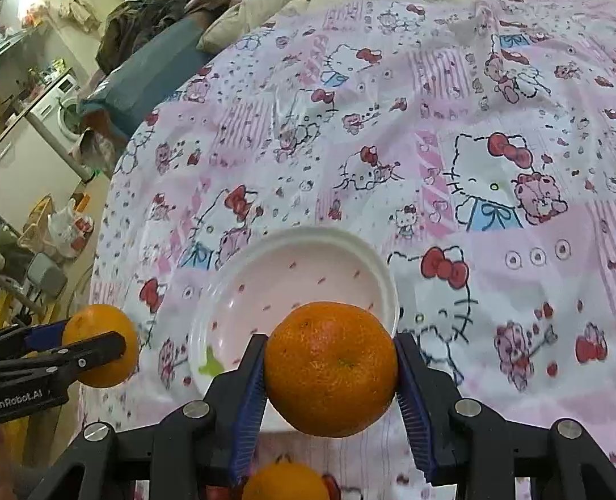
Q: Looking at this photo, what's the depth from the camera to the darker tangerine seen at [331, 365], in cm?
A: 9.2
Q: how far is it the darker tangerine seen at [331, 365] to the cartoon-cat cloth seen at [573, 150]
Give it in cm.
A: 32.9
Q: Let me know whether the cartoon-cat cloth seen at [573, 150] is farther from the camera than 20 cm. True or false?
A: True
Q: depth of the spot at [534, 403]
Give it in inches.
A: 7.6
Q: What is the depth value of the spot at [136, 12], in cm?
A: 70.6
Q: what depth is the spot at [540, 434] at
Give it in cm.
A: 5.9
